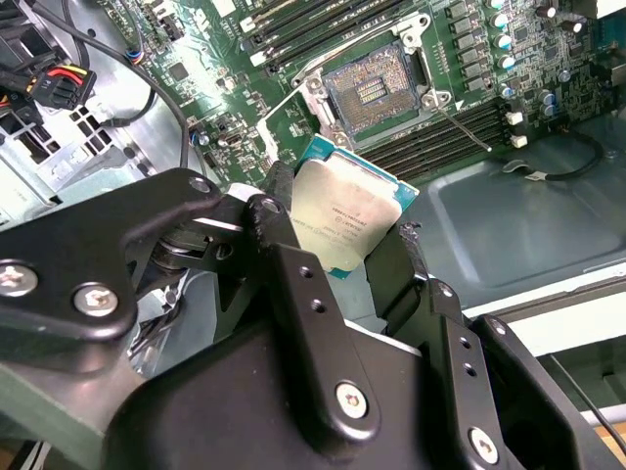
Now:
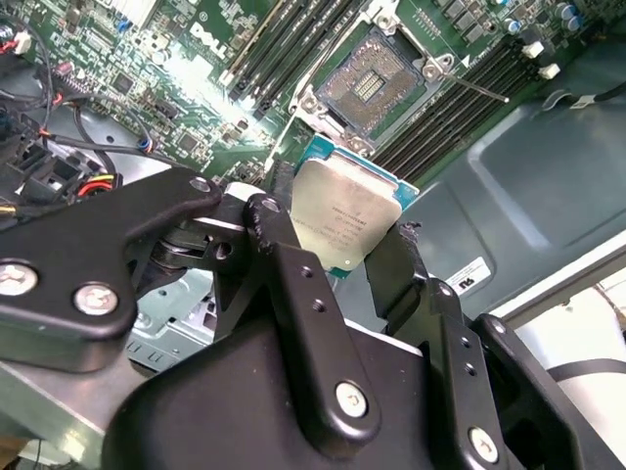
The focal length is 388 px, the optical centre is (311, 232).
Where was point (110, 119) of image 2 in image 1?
[101, 12]
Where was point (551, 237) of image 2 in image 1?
[483, 276]
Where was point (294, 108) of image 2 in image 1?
[298, 82]
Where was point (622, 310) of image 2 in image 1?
hidden
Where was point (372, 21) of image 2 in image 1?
[398, 34]
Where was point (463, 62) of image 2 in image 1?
[456, 104]
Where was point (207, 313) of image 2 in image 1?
hidden
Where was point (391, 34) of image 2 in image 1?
[409, 54]
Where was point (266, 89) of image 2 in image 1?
[278, 53]
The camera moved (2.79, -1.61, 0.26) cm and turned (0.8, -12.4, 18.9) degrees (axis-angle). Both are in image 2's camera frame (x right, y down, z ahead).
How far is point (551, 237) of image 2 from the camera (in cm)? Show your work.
In image 1: (483, 276)
Lens distortion: small
Without the rotation = (483, 276) rotated by (-0.8, 12.4, -18.9) degrees = (602, 207)
Parallax in x = 602 - 551 = 51 px
Pixels from centre = 602 - 311 = 291 px
Depth = (focal length * move right - pixels from centre * move ahead) / parallax = (388 * 2.79 - 291 * 0.26) / 51 = (1082.52 - 75.66) / 51 = 1006.86 / 51 = 19.7 cm
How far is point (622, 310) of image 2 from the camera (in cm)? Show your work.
In image 1: hidden, so can't triangulate
Estimated depth ≈ 42.7 cm
